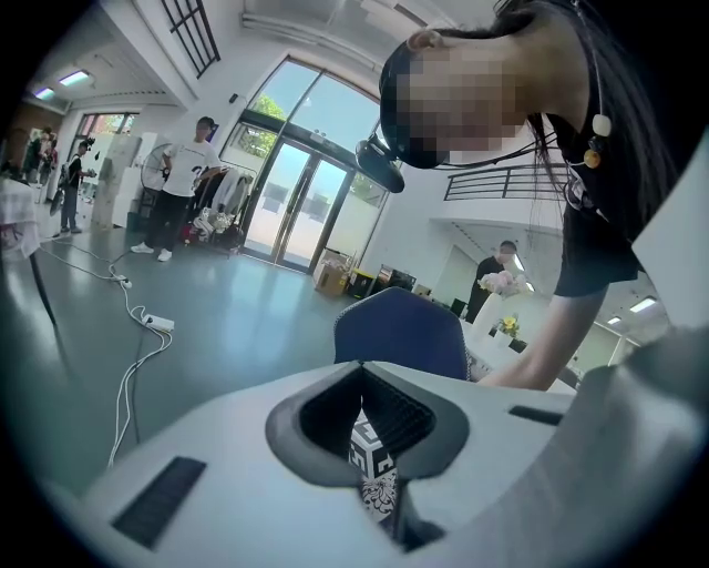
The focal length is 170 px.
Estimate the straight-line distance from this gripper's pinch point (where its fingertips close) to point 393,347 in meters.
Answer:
0.403

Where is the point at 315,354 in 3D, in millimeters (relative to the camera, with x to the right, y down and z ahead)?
(-344, 628, 1323)

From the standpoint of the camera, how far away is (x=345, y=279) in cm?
283.3

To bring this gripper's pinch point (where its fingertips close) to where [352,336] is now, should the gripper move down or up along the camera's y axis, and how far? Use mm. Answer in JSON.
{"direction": "down", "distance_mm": 123}

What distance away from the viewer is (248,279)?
206.7 centimetres

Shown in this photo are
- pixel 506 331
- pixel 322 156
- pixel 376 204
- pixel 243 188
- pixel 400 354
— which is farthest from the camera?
pixel 376 204

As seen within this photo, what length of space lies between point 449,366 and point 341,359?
0.338 metres

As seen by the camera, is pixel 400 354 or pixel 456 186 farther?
pixel 456 186

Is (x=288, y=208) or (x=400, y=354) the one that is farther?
(x=288, y=208)

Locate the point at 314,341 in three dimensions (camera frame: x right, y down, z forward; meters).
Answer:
(-0.390, 0.568, 1.482)

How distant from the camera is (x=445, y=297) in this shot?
468.1 cm

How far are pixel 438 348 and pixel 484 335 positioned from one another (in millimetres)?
306

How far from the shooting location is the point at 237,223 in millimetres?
2358

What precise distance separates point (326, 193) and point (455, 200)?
2786mm

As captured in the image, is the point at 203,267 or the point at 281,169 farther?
the point at 281,169

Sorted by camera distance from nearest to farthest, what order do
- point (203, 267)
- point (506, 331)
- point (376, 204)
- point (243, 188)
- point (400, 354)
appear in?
point (400, 354), point (506, 331), point (203, 267), point (243, 188), point (376, 204)

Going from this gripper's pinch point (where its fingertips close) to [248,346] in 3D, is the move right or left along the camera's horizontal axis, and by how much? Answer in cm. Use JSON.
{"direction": "left", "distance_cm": 79.3}

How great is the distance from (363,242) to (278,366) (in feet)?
10.028

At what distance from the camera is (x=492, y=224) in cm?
245.1

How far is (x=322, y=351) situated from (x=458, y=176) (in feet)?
15.213

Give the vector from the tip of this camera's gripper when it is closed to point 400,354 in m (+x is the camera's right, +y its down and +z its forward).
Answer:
(0.123, 0.164, 0.347)

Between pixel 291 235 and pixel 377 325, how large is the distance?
3.069 metres

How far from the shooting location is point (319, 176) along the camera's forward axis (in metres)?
2.923

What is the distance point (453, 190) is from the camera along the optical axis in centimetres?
341.2

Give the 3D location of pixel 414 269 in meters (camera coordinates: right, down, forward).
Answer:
(1.470, -0.282, 4.020)

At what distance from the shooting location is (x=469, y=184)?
3031 mm

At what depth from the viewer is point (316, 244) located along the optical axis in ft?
10.826
